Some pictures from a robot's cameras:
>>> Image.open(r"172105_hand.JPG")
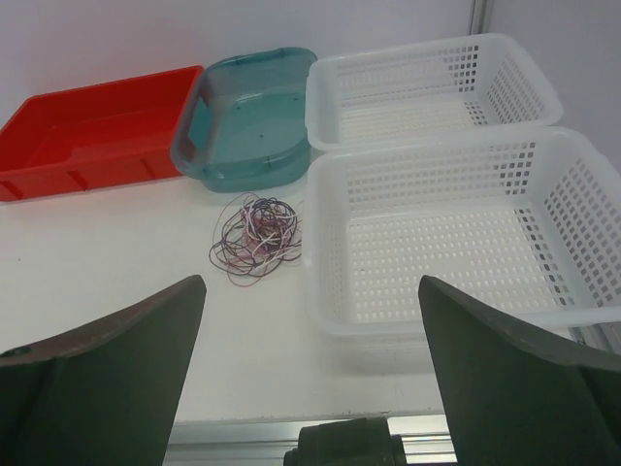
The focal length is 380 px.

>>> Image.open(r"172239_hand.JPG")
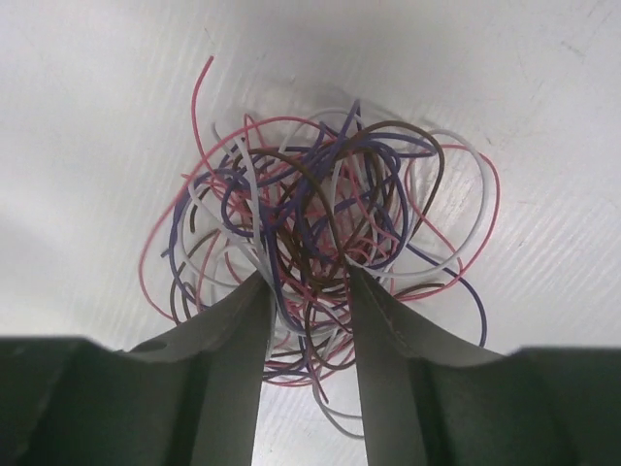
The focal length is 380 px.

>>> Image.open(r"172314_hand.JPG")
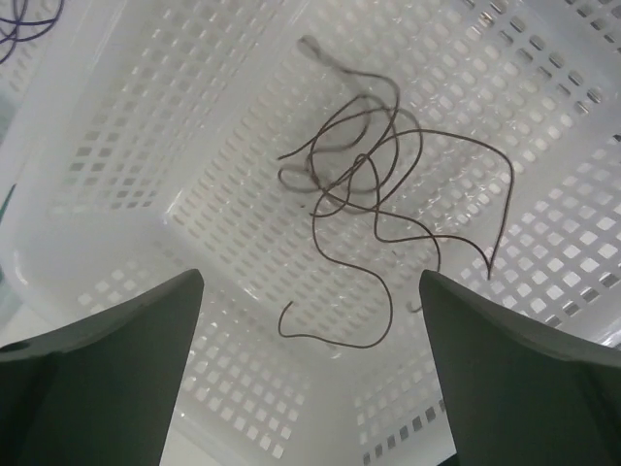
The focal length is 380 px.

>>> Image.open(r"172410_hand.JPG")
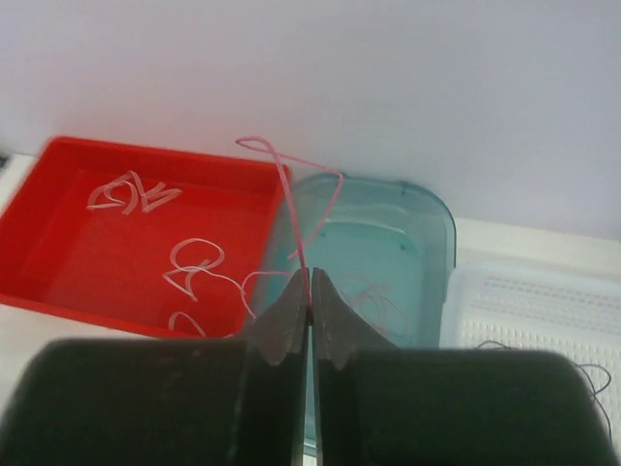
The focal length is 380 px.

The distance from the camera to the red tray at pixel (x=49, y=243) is 644 mm.
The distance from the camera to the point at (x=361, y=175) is 588 mm.
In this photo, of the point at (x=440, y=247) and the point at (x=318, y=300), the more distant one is the point at (x=440, y=247).
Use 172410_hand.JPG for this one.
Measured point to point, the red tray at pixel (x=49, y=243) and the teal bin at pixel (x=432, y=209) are 637 mm apart.
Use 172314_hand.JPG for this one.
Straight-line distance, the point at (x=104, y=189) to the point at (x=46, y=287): 68 mm.
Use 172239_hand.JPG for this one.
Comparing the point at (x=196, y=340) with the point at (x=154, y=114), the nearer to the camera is the point at (x=196, y=340).
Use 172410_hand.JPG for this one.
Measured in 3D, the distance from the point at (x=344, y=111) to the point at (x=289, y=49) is 103 mm.
